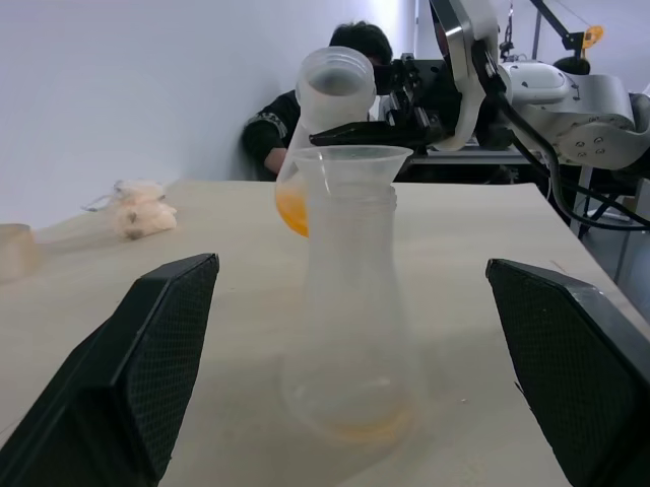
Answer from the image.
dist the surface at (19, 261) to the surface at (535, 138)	53.7 centimeters
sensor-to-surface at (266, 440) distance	22.1 centimeters
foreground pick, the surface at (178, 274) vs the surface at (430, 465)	The surface at (178, 274)
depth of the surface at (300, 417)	23.5 centimeters
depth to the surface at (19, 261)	46.0 centimeters
